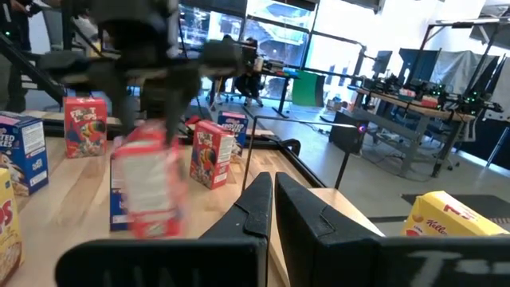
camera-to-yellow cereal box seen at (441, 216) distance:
25 cm.
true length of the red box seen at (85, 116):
13 cm.
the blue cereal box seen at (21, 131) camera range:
37 cm.
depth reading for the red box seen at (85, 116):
53 cm.
